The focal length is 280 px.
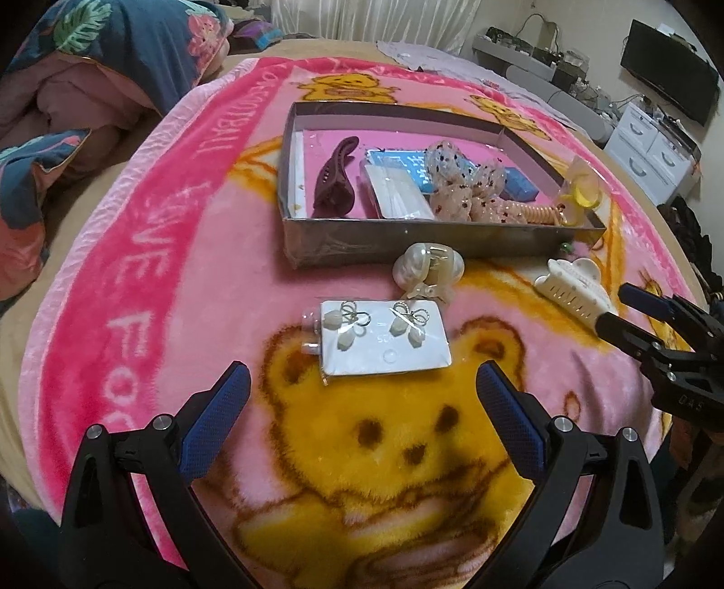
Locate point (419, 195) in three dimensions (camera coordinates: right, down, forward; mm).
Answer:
(44, -70, 198)

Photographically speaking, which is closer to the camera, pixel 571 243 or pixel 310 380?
pixel 310 380

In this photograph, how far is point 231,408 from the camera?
0.300 feet

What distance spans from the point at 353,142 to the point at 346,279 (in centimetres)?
14.5

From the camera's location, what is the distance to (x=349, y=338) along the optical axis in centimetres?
13.1

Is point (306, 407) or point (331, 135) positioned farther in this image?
point (331, 135)

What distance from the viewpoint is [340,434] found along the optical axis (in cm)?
11.5

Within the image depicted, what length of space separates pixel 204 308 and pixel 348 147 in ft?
0.593

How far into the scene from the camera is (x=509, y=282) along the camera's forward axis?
0.186 m

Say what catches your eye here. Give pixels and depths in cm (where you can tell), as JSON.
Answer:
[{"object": "tray", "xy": [407, 240]}, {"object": "white packet", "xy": [398, 195], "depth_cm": 19.3}, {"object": "pink blanket", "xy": [150, 254], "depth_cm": 16.5}]

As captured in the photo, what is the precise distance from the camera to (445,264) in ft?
0.473

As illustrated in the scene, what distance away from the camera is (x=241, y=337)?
0.139 m

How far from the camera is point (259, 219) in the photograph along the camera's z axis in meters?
0.196

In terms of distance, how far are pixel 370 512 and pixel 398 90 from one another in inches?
23.77

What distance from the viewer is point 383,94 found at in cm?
41.1

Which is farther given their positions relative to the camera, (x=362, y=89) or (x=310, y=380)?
(x=362, y=89)

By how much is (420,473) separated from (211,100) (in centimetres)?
53.2

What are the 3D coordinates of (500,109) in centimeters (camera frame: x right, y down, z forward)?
(34.2, -43.9, 51.7)
